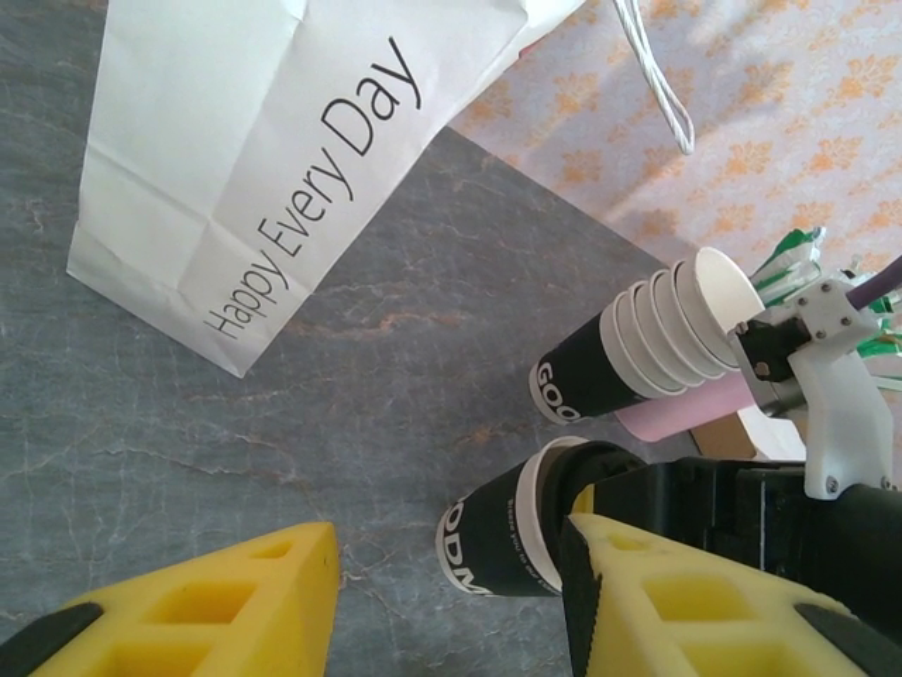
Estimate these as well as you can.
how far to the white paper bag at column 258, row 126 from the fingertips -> 0.171 meters
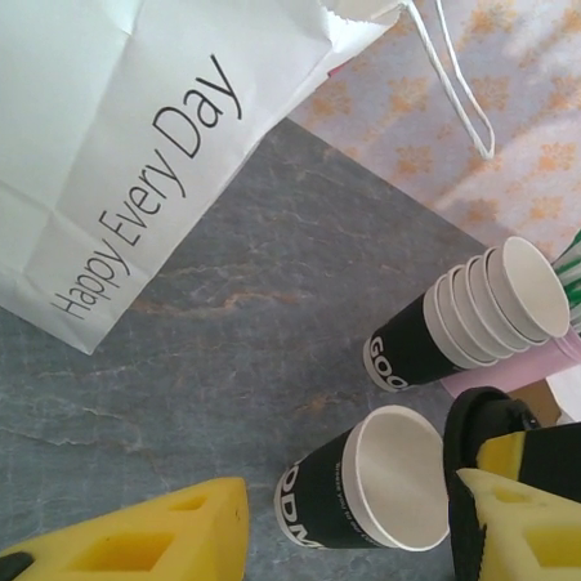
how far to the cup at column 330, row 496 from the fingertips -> 0.232 meters
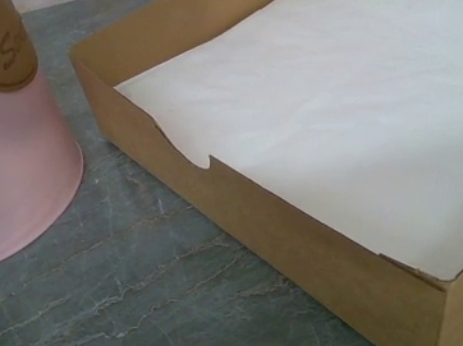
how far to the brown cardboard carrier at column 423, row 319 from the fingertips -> 0.070 meters
